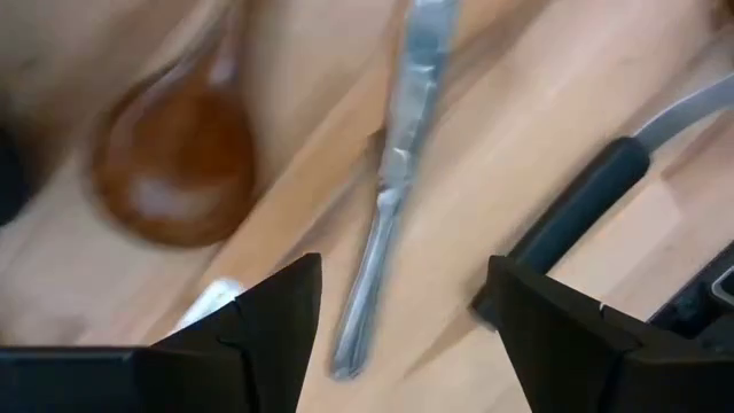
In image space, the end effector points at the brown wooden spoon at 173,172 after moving up.
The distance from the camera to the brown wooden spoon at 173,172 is 13.8 centimetres.
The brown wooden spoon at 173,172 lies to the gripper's left.
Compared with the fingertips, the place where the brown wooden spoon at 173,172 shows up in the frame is higher.
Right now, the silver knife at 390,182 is 7.1 centimetres from the gripper tips.
